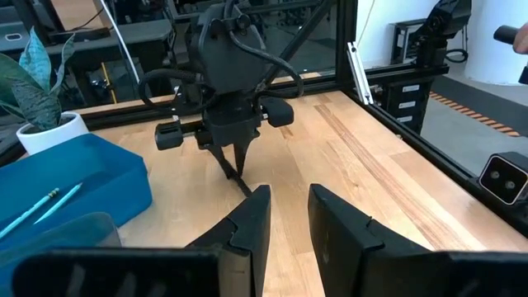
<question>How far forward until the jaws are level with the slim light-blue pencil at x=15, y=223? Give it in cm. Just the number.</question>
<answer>20.1</answer>
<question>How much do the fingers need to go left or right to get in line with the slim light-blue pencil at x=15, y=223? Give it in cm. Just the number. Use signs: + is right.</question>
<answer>-34.5</answer>
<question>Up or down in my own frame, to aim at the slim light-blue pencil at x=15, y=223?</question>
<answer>down</answer>
